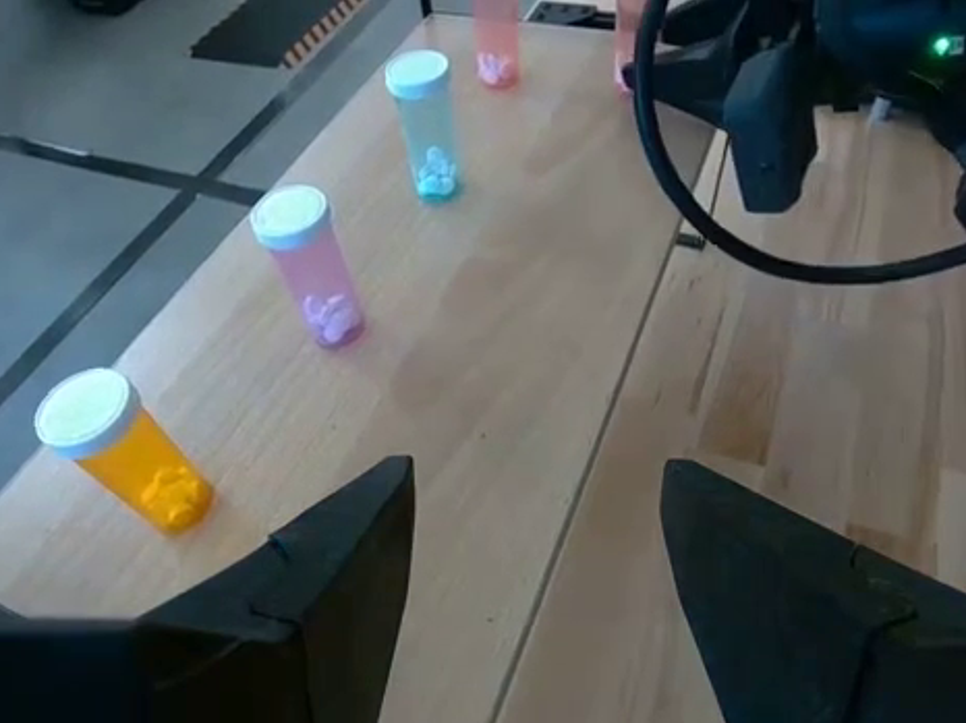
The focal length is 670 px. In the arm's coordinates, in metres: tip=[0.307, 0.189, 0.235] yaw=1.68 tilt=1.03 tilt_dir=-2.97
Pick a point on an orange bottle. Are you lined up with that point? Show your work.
Orange bottle: at (96, 423)
Where the gripper would land if it went straight down: (569, 668)
Offset right in the picture ≈ -0.121 m
Offset up in the picture ≈ 0.050 m
Picture right, in the arm's axes = (cos(yaw), sin(yaw)) = (cos(1.68), sin(1.68)) = (-0.109, 0.994)
Picture up, in the arm's axes = (-sin(yaw), cos(yaw)) = (-0.994, -0.109)
Move = offset right × picture right + offset up × picture up = -0.121 × (-0.109, 0.994) + 0.050 × (-0.994, -0.109) = (-0.037, -0.126) m
New position = tip + move = (0.307, 0.189) + (-0.037, -0.126) = (0.270, 0.063) m
Distance to move = √((-0.037)² + (-0.126)²) = 0.131 m
Lined up (within 0.02 m)? 0.131 ≥ 0.02, so no
